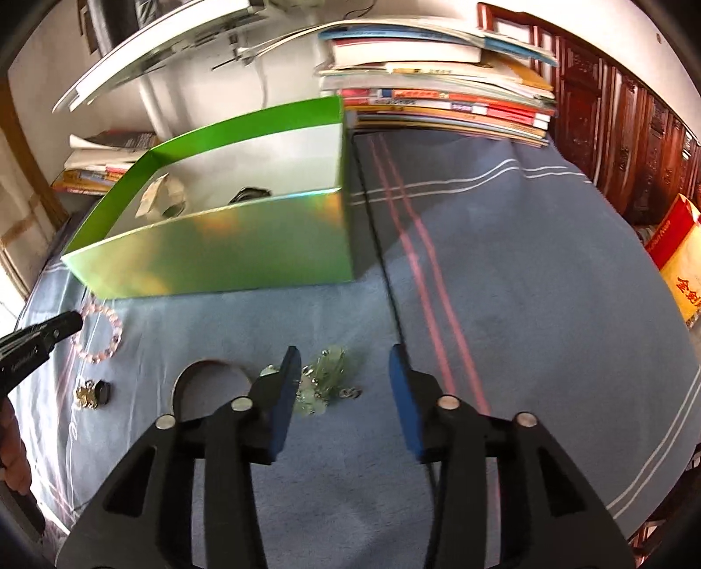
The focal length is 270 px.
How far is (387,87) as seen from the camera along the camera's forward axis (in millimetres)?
247

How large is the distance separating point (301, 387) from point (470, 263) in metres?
0.136

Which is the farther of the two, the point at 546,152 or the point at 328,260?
the point at 546,152

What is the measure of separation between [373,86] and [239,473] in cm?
33.8

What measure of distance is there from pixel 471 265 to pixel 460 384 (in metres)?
0.085

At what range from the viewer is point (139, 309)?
189 mm

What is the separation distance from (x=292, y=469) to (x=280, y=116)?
0.323m

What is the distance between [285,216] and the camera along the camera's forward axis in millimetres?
132

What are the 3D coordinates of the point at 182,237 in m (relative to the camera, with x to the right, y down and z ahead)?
(-0.098, -0.028, 0.138)

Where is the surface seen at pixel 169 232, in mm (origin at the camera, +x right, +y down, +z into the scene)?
(-106, -31, 134)

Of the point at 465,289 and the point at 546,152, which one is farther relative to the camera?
the point at 546,152

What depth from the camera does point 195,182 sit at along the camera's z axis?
310mm

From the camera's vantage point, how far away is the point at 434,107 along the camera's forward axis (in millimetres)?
286

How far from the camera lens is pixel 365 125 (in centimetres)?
30.4

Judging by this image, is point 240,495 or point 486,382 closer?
point 240,495

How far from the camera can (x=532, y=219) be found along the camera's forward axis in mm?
194

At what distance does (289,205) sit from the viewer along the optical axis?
12.6cm

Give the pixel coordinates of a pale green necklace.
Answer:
(323, 380)
